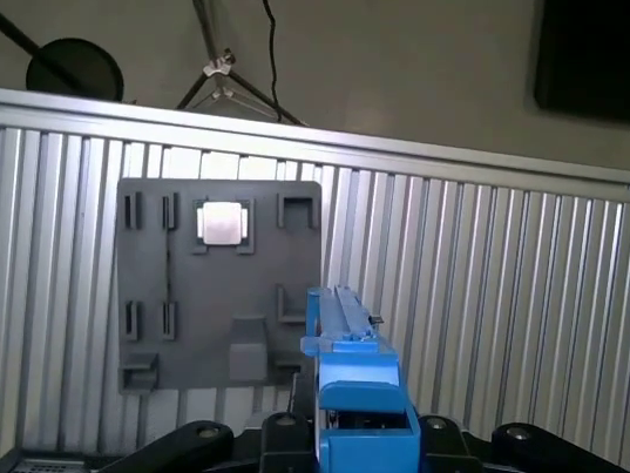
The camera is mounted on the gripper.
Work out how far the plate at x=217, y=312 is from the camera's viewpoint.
47.3 centimetres
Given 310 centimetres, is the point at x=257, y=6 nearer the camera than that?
Yes
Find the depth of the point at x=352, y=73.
132.5 centimetres
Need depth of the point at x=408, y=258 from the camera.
51.3 centimetres
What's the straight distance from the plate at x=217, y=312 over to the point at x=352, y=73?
102.9 centimetres
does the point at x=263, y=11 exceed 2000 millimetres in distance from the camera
No
